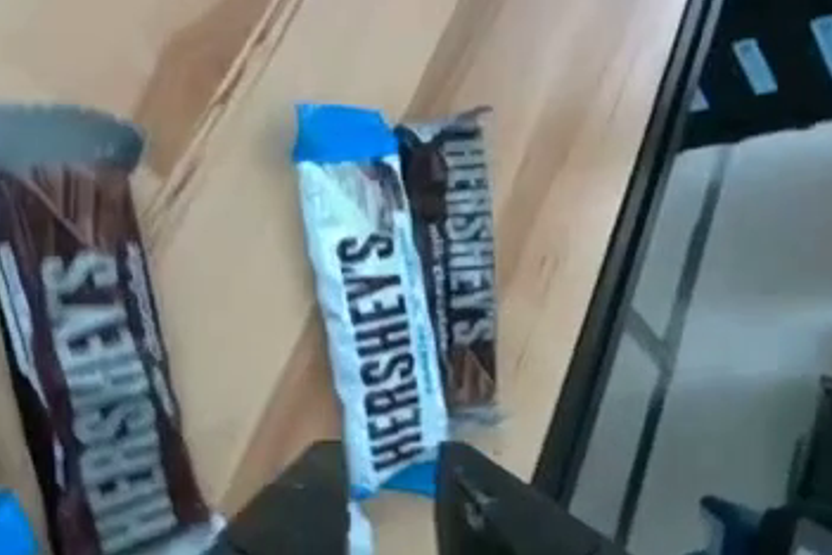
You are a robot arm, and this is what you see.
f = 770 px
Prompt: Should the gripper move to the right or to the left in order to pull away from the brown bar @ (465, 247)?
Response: Left.

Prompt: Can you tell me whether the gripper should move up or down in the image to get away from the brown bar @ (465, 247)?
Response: Down.

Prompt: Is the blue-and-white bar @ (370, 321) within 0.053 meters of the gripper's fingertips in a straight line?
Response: No.

